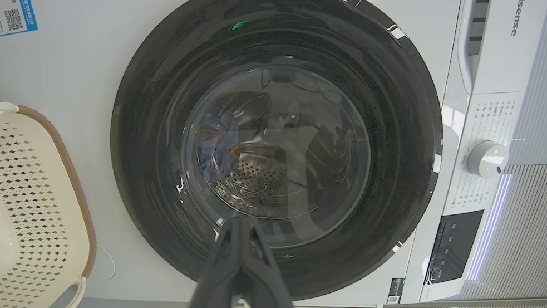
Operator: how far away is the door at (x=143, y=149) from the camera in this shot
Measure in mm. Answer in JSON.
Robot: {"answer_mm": 368}
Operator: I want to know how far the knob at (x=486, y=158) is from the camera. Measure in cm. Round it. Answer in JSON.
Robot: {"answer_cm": 35}
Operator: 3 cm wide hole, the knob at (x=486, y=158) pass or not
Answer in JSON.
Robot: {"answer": false}
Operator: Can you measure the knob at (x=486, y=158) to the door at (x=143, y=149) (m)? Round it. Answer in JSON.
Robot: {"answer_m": 0.46}
